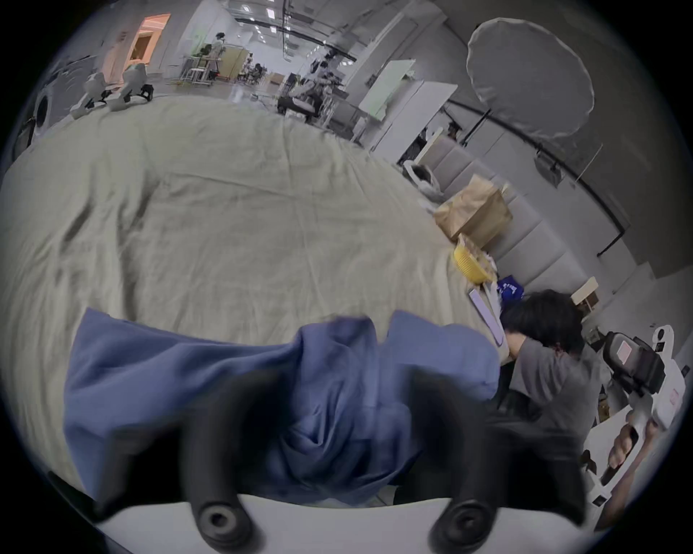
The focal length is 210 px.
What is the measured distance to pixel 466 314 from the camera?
1.239 ft

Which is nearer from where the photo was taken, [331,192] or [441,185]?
[331,192]

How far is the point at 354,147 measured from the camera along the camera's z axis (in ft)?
2.792

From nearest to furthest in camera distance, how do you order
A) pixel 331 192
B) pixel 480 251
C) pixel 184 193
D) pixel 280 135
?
pixel 184 193 → pixel 331 192 → pixel 280 135 → pixel 480 251

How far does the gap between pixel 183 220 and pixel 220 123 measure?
1.395 ft

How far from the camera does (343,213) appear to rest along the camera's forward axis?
35.6cm

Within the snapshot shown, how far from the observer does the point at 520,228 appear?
2.131ft

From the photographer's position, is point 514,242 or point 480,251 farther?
point 514,242

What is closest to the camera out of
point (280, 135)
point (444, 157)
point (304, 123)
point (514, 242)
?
point (280, 135)

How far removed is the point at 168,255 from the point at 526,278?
1020 mm

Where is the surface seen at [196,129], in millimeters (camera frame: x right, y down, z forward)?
(-341, -338, 300)

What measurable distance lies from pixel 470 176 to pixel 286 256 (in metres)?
1.044

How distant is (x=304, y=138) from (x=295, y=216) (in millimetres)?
478

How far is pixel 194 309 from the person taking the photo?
0.134 metres

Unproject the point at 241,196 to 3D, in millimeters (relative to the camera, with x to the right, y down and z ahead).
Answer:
(-143, -111, 244)

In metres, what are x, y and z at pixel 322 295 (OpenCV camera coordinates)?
(-0.025, 0.019, 0.216)

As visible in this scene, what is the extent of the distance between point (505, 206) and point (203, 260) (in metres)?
0.844

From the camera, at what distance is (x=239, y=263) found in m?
0.185

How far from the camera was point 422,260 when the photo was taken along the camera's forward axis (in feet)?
1.357

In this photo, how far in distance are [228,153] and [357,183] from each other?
1.067ft

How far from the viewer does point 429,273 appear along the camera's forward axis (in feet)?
1.288

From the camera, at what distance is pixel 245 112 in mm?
521

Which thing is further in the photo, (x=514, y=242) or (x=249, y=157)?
(x=514, y=242)
